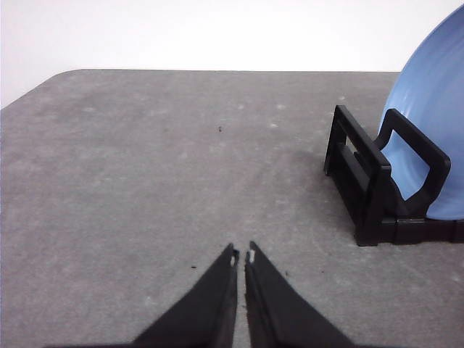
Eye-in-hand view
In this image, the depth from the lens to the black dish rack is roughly 0.316 m.
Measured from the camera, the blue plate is 0.342 m away.
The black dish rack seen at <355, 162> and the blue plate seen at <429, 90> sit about 0.117 m from each other.
